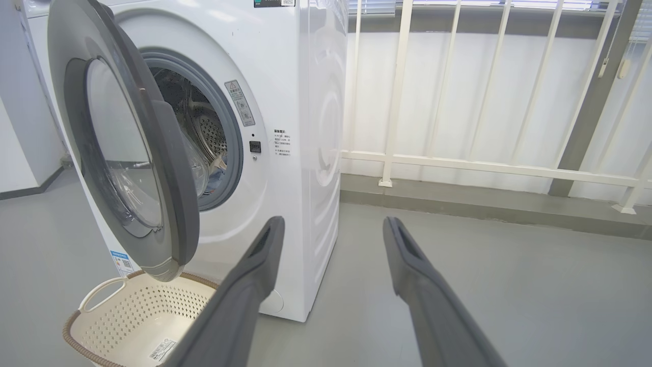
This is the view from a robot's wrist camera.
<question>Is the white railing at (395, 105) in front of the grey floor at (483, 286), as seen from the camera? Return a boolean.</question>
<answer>False</answer>
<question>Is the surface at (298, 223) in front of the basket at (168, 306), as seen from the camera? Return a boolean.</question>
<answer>True</answer>
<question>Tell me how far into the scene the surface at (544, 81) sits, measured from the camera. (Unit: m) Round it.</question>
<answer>1.01 m</answer>
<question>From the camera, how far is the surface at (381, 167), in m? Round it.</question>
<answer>1.34 m</answer>
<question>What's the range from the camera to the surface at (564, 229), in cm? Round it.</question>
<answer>102 cm</answer>
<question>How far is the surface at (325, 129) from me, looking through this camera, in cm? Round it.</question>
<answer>56 cm</answer>
